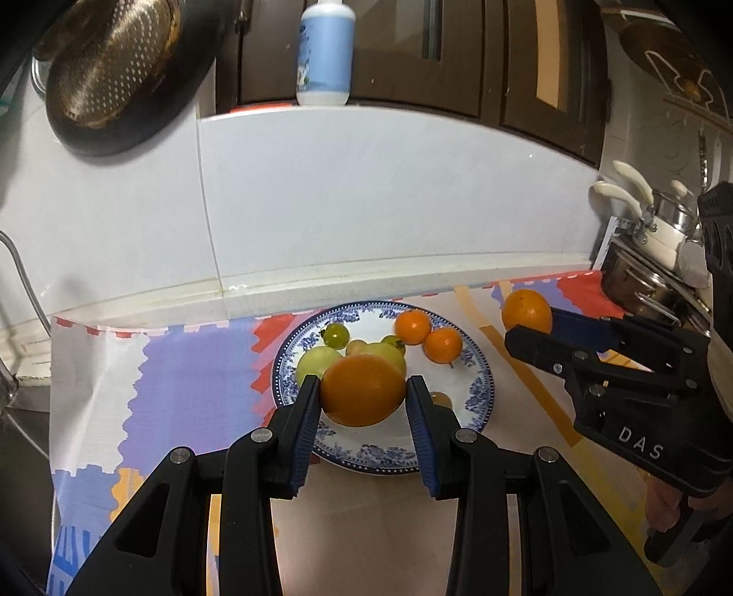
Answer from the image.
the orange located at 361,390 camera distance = 0.108 metres
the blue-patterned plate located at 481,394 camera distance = 0.248 metres
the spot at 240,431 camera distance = 0.216 metres
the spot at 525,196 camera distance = 0.351 metres
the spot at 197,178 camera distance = 0.229 metres
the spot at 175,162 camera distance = 0.210 metres
